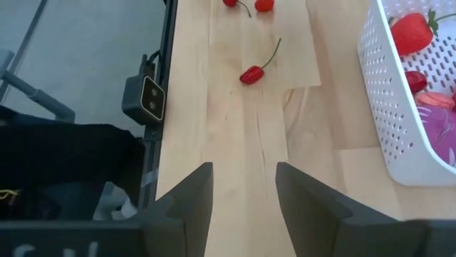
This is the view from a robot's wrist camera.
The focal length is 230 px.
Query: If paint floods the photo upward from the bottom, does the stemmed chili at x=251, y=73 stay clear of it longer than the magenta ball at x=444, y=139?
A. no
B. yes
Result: B
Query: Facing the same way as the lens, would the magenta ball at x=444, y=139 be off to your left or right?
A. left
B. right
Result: B
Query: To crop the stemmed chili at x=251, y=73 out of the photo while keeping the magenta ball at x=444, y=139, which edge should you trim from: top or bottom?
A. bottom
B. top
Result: B
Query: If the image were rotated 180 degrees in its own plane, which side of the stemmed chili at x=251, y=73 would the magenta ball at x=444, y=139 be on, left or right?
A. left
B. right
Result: A
